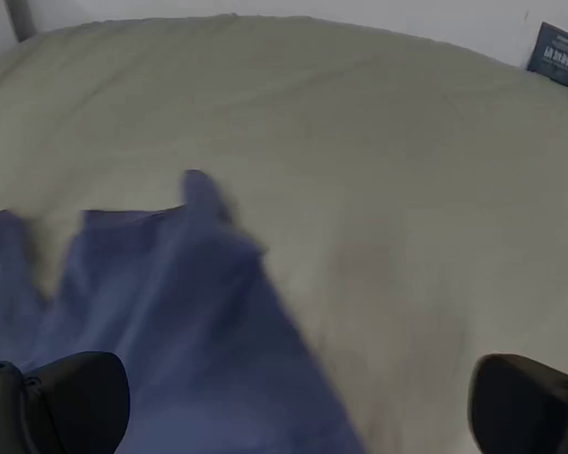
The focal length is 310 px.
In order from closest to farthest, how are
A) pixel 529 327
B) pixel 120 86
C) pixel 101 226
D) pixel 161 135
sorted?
pixel 529 327, pixel 101 226, pixel 161 135, pixel 120 86

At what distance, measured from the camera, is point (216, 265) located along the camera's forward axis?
0.205 metres

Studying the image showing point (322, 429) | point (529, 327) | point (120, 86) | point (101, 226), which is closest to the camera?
point (322, 429)

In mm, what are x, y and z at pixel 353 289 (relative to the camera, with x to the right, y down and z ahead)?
(45, 42, 200)

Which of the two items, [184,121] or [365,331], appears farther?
[184,121]

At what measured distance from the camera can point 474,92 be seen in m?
0.384

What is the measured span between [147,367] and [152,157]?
200 millimetres

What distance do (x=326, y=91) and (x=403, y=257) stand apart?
247 mm

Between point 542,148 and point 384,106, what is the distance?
0.220 meters

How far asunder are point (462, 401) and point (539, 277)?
125 mm

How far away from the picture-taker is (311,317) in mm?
189

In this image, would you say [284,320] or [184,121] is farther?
[184,121]

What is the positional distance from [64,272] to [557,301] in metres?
0.385

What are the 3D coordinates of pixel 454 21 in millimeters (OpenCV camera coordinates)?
(411, -500, 570)

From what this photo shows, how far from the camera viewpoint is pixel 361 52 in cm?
46.3

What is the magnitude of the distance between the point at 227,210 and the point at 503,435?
0.732 ft

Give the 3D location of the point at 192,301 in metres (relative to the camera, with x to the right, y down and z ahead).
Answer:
(-0.058, 0.047, 0.190)

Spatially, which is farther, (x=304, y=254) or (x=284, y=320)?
(x=304, y=254)

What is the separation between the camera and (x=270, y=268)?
211 mm

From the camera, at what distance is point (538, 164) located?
277 mm

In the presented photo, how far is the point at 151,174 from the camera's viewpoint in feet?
0.886

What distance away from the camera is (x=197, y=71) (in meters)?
0.413

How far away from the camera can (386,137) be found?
0.991 ft
